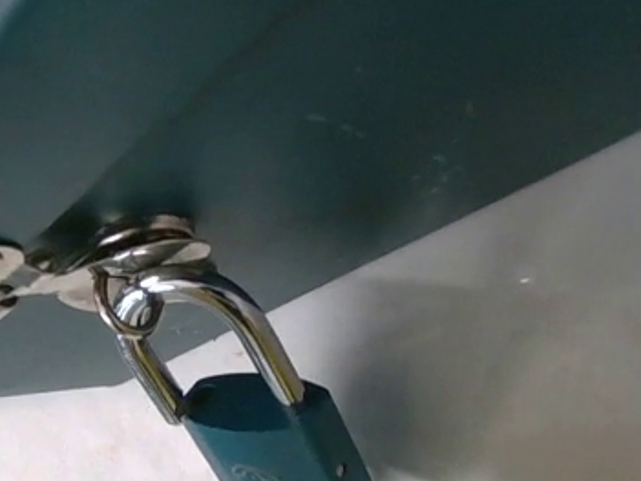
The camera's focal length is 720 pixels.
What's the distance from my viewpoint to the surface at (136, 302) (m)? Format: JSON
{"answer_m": 0.085}
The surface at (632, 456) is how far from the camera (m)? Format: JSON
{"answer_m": 0.086}
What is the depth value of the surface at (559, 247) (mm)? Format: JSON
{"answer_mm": 95}
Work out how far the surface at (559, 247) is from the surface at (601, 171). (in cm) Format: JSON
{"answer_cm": 1.1}
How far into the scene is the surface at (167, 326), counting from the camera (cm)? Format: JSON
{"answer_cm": 12.5}
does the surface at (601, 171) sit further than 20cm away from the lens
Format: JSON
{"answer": false}
